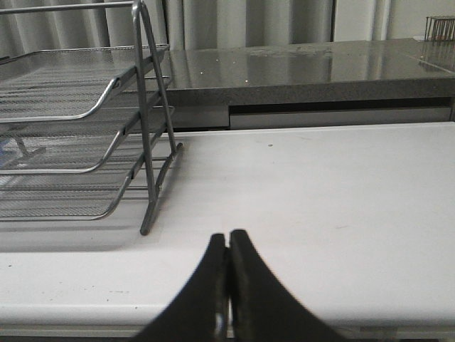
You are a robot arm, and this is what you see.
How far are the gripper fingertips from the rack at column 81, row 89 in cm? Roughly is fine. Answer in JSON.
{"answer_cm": 44}
